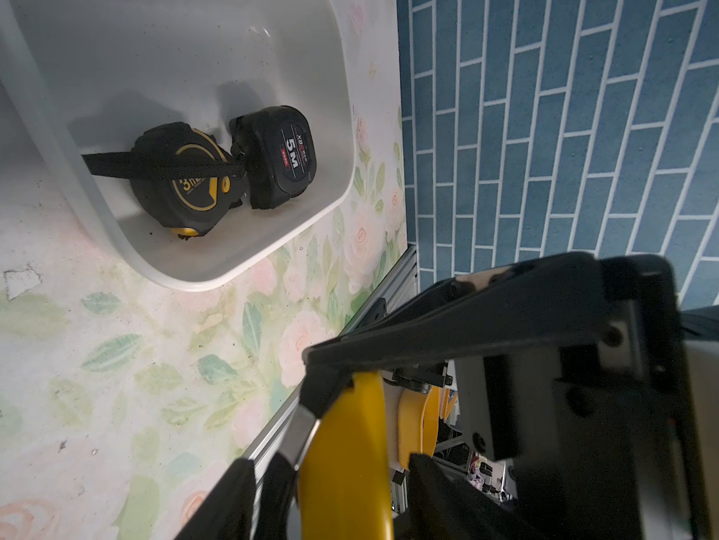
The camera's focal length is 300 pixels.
The photo places the point at column 157, row 274 at a depth of 143 mm.
In the depth comparison of the point at column 293, row 293 and the point at column 90, row 73, the closer one is the point at column 90, row 73.
In the comparison between the point at column 530, row 51 and the point at column 430, row 232, the closer to the camera is the point at column 530, row 51.
